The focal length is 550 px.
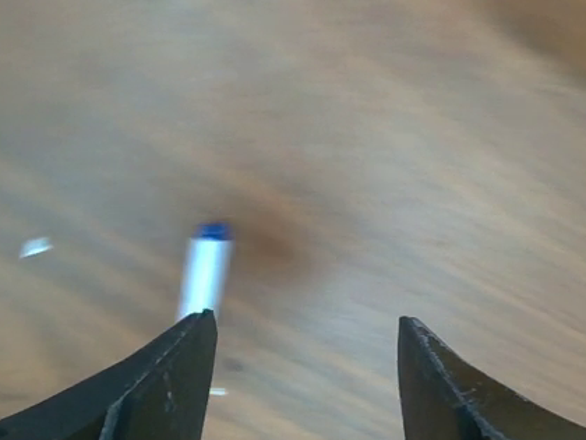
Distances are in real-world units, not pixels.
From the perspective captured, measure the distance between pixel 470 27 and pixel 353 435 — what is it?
172mm

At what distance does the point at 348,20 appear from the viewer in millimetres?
202

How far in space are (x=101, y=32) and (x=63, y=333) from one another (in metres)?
0.11

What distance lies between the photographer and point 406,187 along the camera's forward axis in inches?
8.38

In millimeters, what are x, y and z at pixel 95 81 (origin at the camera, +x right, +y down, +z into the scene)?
(-70, -49, 201)

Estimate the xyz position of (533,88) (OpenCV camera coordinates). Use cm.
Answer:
(9.5, -5.2, 21.0)

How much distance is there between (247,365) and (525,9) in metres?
0.18

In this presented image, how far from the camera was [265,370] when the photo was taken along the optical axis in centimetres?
22.0

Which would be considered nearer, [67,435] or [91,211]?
[67,435]

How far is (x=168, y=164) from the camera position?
0.676ft

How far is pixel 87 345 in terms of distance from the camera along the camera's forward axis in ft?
0.70

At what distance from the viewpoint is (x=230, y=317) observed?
216mm

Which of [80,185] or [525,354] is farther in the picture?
[525,354]

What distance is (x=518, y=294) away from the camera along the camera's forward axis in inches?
8.75

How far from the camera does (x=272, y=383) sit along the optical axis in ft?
0.72

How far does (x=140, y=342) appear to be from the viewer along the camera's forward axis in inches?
8.47

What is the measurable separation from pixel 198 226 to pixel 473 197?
109 millimetres

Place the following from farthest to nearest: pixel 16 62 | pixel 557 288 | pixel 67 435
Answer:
pixel 557 288, pixel 16 62, pixel 67 435

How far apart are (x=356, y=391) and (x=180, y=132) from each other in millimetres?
126

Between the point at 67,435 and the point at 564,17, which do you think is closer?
the point at 67,435

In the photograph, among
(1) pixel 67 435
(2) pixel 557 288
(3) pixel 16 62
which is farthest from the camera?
(2) pixel 557 288

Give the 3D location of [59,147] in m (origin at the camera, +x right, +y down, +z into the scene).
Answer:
(-0.084, -0.026, 0.203)

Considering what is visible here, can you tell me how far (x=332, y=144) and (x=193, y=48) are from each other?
0.201 ft
